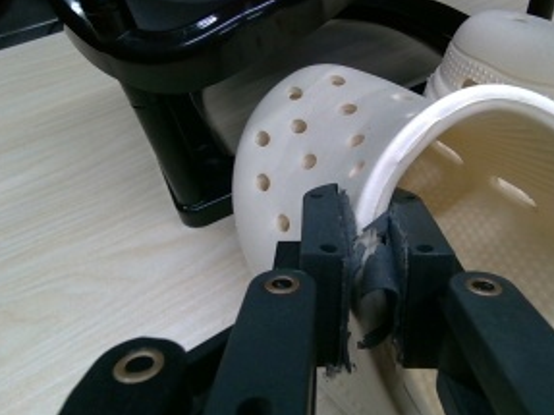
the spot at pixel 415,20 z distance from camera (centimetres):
34
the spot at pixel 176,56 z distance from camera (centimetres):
16
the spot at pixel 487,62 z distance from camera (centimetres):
18
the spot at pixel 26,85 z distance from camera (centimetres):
40
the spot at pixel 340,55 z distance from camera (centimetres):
34
